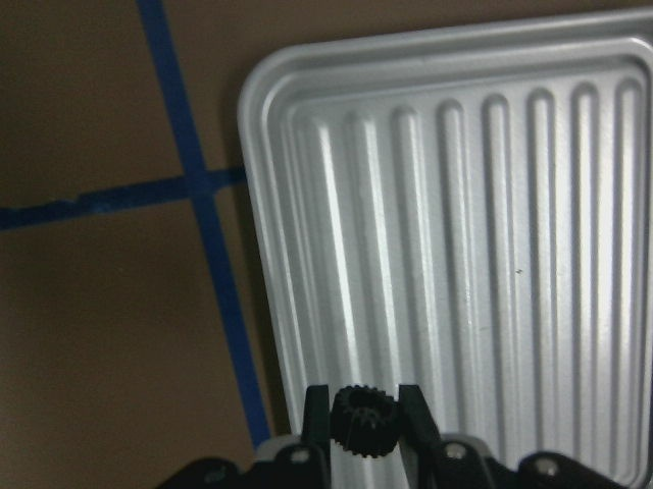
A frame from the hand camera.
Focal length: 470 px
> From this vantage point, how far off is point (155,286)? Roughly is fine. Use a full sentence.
Point (155,286) is at a depth of 0.22 m.
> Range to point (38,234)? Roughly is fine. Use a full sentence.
Looking through the camera, point (38,234) is about 0.21 m away.
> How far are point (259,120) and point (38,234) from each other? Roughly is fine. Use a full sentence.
Going straight from point (259,120) to point (38,234) covers 0.11 m.
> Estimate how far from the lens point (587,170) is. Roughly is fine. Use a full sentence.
Relative to the camera, point (587,170) sits at a depth of 0.22 m.
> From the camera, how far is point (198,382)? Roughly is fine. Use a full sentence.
Point (198,382) sits 0.23 m from the camera.
